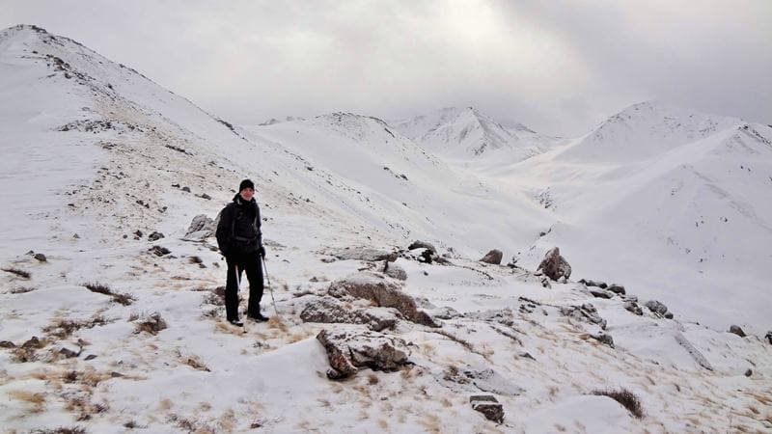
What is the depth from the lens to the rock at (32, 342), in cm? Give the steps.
Edges: (22, 345), (44, 345)
Real size across the view ≈ 31.4 cm
Size in pixels = 44 − 22 = 22 px
Focal length ≈ 460 px
Distance = focal length × real size / size in pixels = 460 × 31.4 / 22 = 656.5 cm
